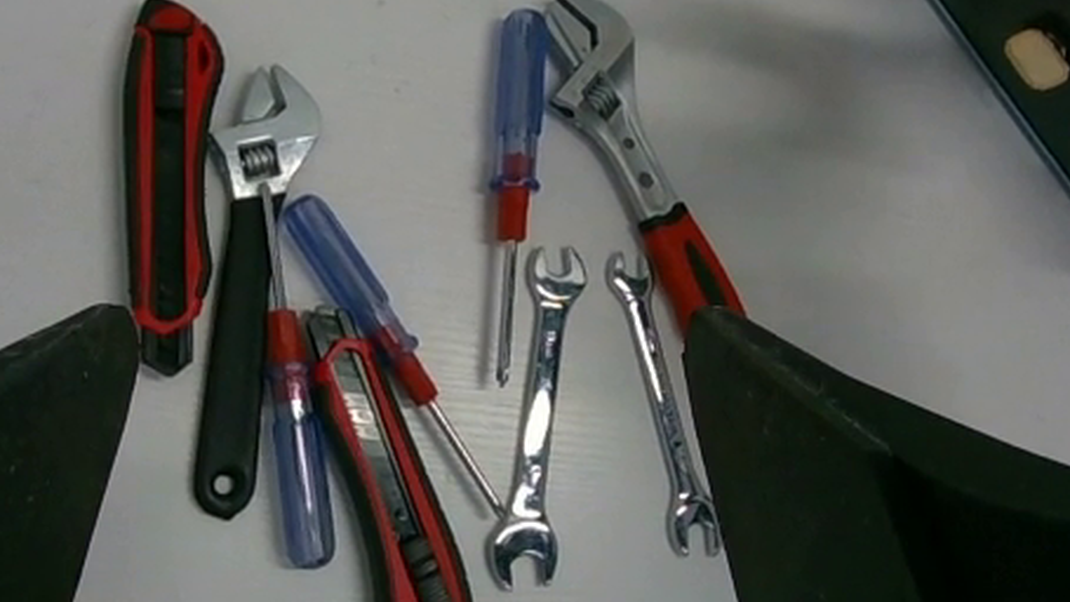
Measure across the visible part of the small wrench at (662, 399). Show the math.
Real span ≈ 12.2 cm
Opposite edges: (633, 275), (692, 527)
Span in pixels = √((692 - 633)² + (527 - 275)²) = 259 px
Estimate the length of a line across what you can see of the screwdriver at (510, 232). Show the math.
Real span ≈ 18.1 cm
Opposite edges: (500, 384), (525, 11)
Span in pixels = √((525 - 500)² + (384 - 11)²) = 374 px
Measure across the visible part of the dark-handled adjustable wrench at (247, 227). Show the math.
Real span ≈ 18.4 cm
Opposite edges: (198, 502), (277, 67)
Span in pixels = √((277 - 198)² + (502 - 67)²) = 442 px
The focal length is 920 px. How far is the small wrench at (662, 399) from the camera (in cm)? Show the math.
Depth = focal length · real span / span in pixels = 920 · 12.2 / 259 = 43.3 cm
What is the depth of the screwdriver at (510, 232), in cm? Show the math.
Depth = focal length · real span / span in pixels = 920 · 18.1 / 374 = 44.5 cm
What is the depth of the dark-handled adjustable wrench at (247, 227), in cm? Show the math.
Depth = focal length · real span / span in pixels = 920 · 18.4 / 442 = 38.3 cm
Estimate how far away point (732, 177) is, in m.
0.493
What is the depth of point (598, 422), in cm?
42.8
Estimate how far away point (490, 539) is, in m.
0.394
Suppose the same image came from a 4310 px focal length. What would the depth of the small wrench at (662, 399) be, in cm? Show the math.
Depth = focal length · real span / span in pixels = 4310 · 12.2 / 259 = 203.0 cm
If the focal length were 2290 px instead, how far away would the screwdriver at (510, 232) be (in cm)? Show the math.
Depth = focal length · real span / span in pixels = 2290 · 18.1 / 374 = 110.8 cm
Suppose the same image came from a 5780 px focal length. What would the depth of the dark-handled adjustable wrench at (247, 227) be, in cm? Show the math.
Depth = focal length · real span / span in pixels = 5780 · 18.4 / 442 = 240.6 cm
